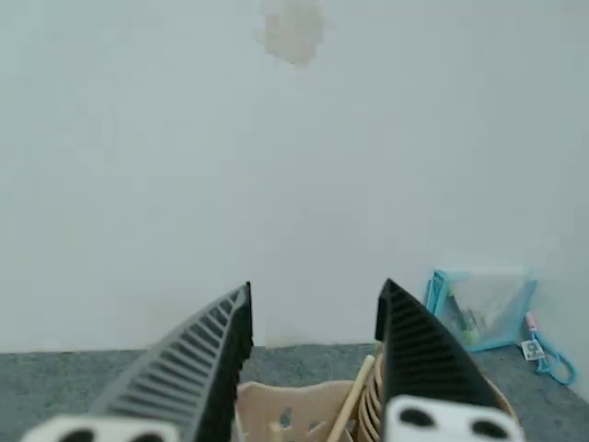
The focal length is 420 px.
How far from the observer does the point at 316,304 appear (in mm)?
565

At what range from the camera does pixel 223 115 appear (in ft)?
1.38

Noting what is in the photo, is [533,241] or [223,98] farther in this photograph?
[533,241]

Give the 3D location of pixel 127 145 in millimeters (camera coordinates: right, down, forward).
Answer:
(-155, -69, 407)

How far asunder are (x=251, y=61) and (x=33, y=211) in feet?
0.84

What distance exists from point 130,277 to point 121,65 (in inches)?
8.58

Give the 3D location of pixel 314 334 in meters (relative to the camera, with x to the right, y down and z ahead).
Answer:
(0.037, 0.162, 0.576)

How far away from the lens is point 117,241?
43.8 cm

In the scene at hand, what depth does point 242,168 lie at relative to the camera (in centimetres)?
44.3

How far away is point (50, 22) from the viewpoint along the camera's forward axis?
0.35 meters

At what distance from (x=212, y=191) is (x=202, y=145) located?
0.164 feet

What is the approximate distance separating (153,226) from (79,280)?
0.10m

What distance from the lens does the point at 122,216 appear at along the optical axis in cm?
43.0

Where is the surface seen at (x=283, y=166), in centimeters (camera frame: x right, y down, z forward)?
(-0.4, -5.5, 45.5)

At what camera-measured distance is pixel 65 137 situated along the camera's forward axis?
392mm

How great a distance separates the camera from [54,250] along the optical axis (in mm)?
427

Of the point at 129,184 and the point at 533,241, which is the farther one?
the point at 533,241

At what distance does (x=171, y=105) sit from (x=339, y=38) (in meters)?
0.18

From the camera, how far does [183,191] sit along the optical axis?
43.6 cm

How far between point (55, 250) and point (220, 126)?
0.686 ft
